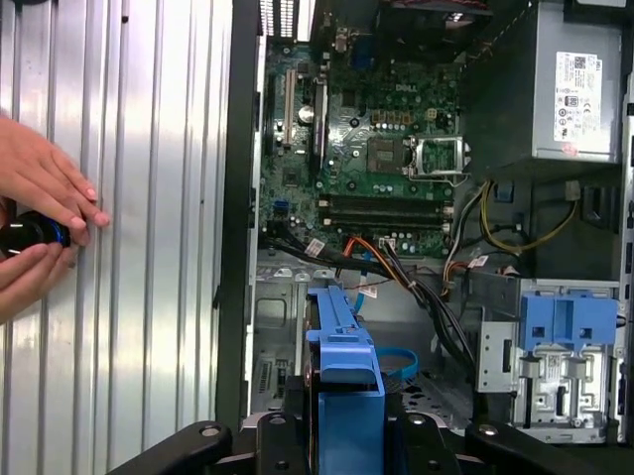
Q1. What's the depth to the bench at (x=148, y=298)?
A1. Roughly 47.1 centimeters from the viewpoint.

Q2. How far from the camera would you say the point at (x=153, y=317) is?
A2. Its depth is about 46.6 centimeters.

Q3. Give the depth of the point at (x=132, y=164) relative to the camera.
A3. Approximately 46.7 centimeters.

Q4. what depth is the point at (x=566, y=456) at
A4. Roughly 9.8 centimeters from the viewpoint.

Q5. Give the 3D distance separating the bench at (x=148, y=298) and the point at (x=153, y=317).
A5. About 2.4 centimeters apart.

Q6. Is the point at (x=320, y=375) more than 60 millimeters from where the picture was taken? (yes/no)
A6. yes

